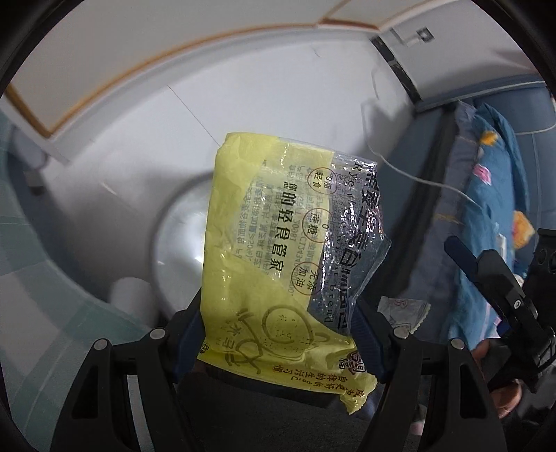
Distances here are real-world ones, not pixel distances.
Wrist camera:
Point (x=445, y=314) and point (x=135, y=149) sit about 61 cm from each other.
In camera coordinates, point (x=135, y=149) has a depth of 34 cm.
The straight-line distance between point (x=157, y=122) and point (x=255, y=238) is 45 cm.
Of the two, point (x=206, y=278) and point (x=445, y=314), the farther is point (x=445, y=314).
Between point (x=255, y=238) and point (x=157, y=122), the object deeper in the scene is point (x=157, y=122).
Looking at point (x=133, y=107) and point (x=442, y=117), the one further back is point (x=442, y=117).
